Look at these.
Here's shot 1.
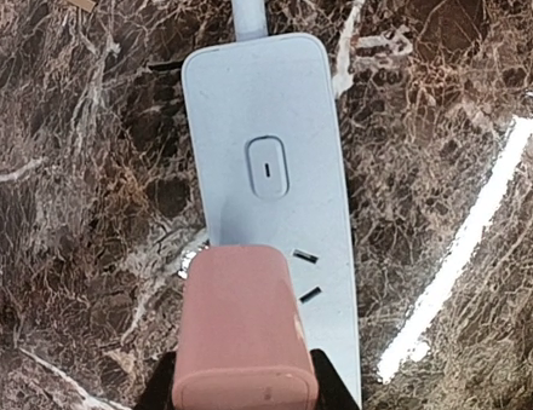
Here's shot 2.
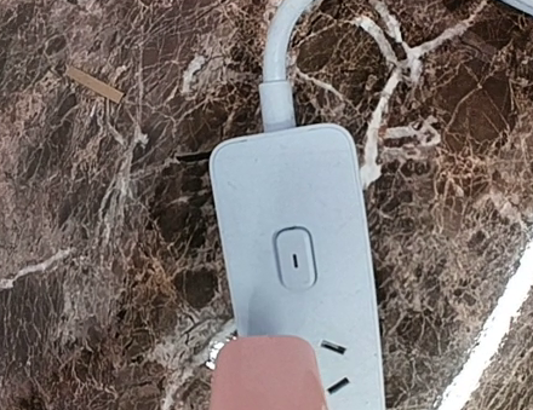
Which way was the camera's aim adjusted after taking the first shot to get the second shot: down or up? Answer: Up.
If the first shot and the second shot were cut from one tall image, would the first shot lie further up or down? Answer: Down.
